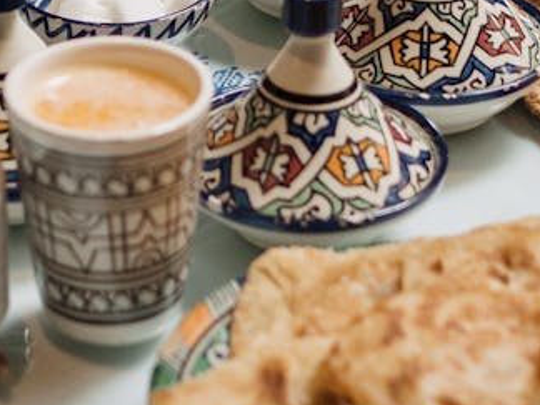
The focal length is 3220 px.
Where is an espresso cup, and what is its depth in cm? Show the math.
Position in the image: (107, 182)
Edges: (107, 42), (110, 342)
Size in pixels = sqrt((110 - 107)^2 + (342 - 42)^2) = 300 px
Physical size ≈ 10.5 cm
Depth = focal length * physical size / size in pixels = 3220 * 10.5 / 300 = 112.7 cm
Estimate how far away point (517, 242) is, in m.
1.131
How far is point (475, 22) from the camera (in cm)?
125.2
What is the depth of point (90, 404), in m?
1.131
